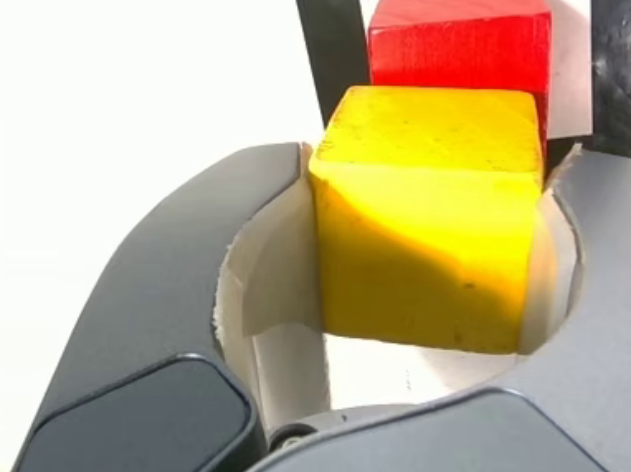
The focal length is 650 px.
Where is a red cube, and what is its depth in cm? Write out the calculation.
Location: (478, 33)
Edge pixels: (369, 57), (549, 63)
Span in pixels = sqrt((549 - 369)^2 + (63 - 57)^2) = 180 px
Physical span ≈ 3.8 cm
Distance from the camera = focal length * physical span / span in pixels = 650 * 3.8 / 180 = 13.7 cm
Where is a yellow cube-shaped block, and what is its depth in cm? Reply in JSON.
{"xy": [426, 174], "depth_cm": 10.6}
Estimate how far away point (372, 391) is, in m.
0.254
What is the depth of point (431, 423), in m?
0.061
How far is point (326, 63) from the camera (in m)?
0.191
